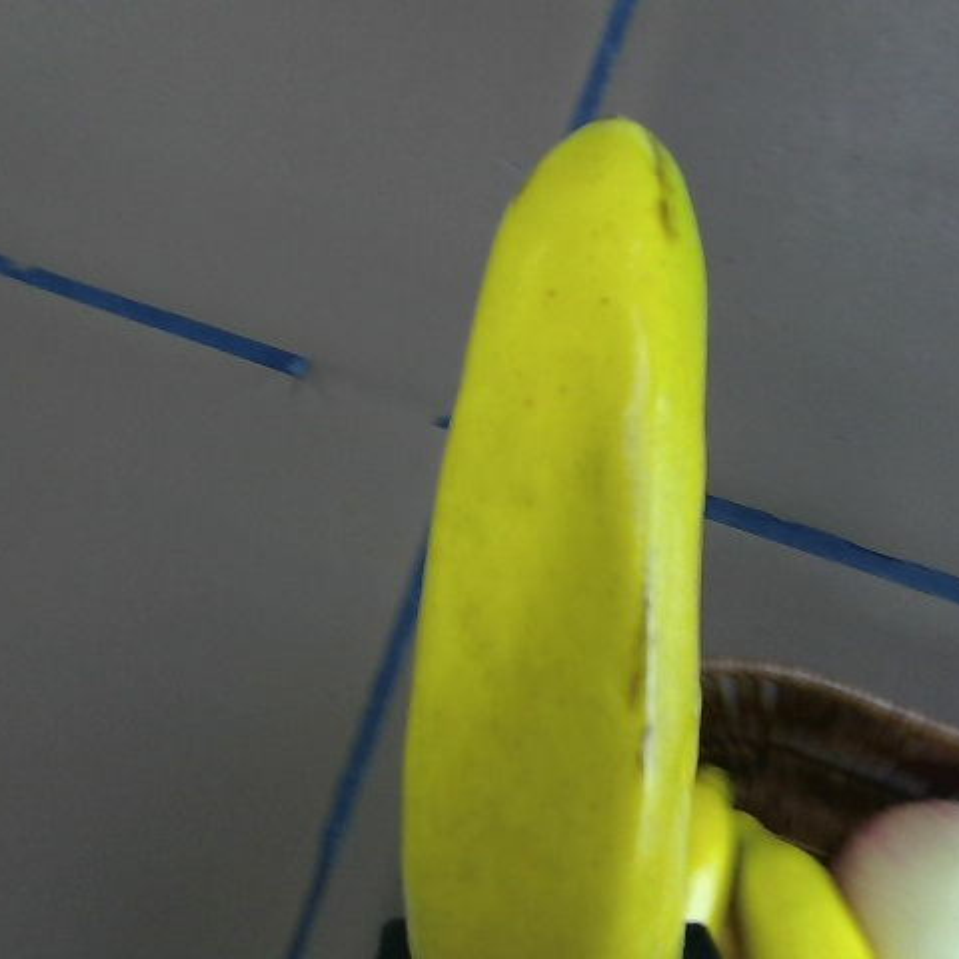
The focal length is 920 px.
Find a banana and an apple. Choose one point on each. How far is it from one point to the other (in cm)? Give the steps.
Banana: at (552, 708), depth ~ 11.4 cm
Apple: at (944, 880), depth ~ 29.6 cm
Gap across the image ~ 17.6 cm
Depth gap = 29.6 - 11.4 = 18.2 cm
Distance = sqrt(gap across the image**2 + depth gap**2) = sqrt(17.6**2 + 18.2**2) = 25.3 cm
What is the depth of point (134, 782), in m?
0.452
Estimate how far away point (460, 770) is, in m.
0.120
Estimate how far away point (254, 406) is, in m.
0.454
